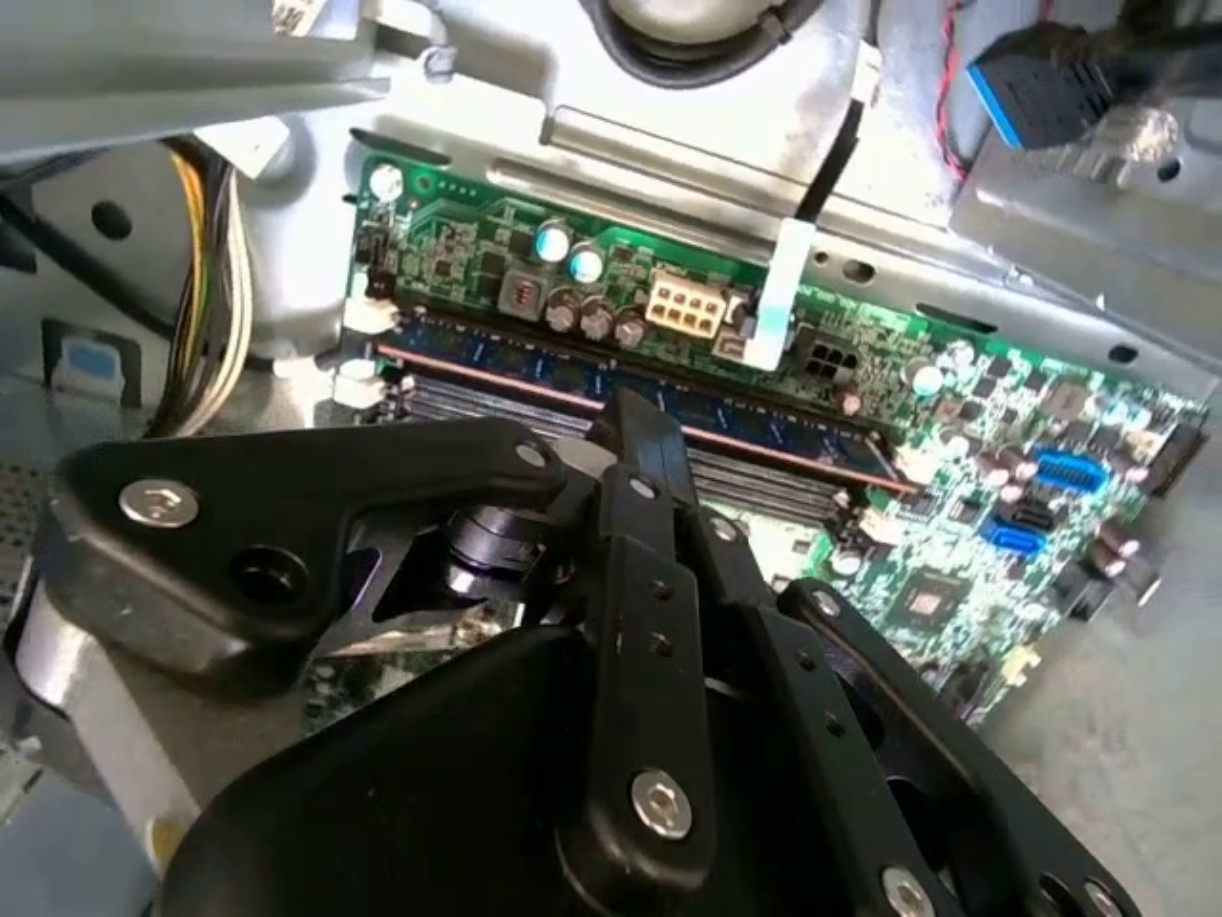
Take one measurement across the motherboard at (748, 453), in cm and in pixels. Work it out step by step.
Actual size: about 24.1 cm
Edge pixels: (350, 327), (1156, 582)
Apparent size = sqrt((1156 - 350)^2 + (582 - 327)^2) = 845 px
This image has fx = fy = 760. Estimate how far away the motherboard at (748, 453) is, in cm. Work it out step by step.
Depth = focal length * actual size / apparent size = 760 * 24.1 / 845 = 21.7 cm
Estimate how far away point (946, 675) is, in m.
0.26
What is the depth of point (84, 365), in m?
0.22
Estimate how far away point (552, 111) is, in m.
0.19
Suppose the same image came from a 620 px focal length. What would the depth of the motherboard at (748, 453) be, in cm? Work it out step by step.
Depth = focal length * actual size / apparent size = 620 * 24.1 / 845 = 17.7 cm
